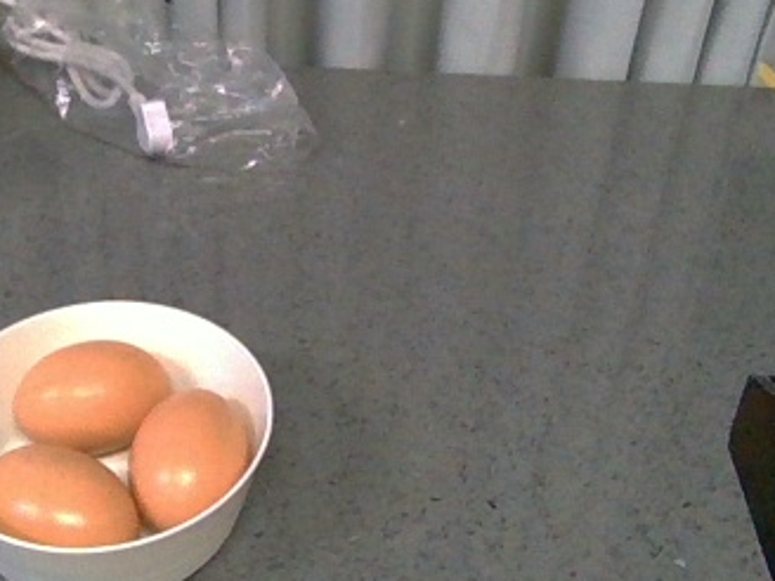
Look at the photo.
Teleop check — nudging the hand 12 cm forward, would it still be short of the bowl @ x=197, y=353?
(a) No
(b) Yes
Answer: (b) Yes
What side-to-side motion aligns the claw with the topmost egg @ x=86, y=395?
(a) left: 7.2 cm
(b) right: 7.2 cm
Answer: (a) left: 7.2 cm
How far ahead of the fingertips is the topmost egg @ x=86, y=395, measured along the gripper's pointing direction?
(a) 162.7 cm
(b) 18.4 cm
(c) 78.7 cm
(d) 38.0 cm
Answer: (b) 18.4 cm
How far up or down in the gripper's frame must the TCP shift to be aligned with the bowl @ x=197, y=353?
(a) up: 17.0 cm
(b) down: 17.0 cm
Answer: (b) down: 17.0 cm
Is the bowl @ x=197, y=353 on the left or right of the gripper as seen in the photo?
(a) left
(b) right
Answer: (a) left
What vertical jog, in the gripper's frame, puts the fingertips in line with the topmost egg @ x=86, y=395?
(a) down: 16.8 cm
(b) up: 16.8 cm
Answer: (a) down: 16.8 cm
